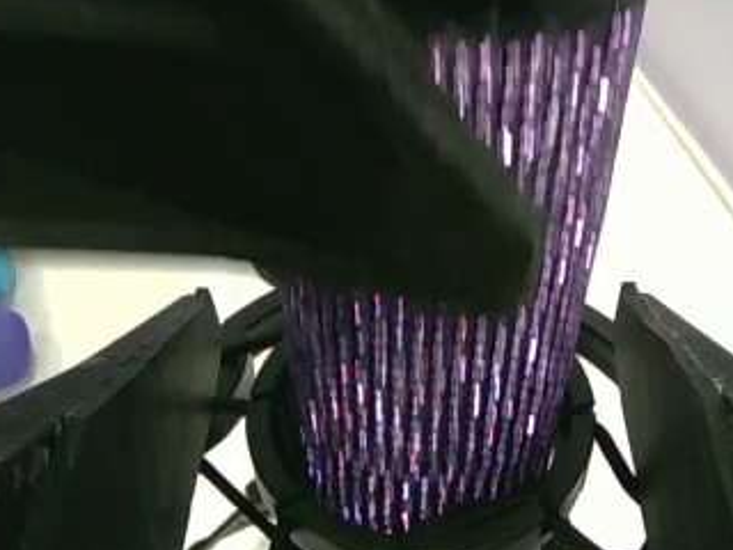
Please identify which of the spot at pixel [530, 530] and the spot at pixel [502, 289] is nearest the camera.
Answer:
spot at pixel [502, 289]
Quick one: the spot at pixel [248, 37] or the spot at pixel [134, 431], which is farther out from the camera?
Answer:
spot at pixel [134, 431]
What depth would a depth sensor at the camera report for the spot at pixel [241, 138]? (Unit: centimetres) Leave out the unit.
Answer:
7
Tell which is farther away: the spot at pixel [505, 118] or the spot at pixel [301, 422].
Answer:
spot at pixel [301, 422]
